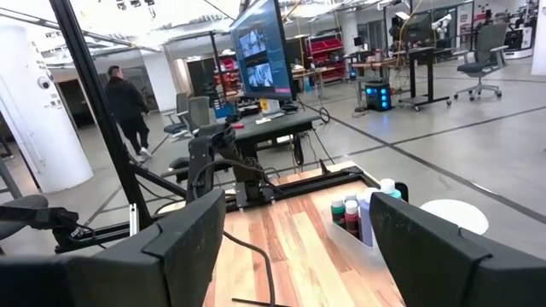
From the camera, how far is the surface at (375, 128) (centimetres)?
about 419.6 cm
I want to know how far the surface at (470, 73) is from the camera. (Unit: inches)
about 181.0 in
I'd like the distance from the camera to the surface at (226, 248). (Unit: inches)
about 28.8 in
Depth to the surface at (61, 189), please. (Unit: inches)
about 160.6 in
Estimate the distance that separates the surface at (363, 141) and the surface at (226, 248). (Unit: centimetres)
about 337.1 cm
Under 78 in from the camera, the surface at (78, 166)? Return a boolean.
false
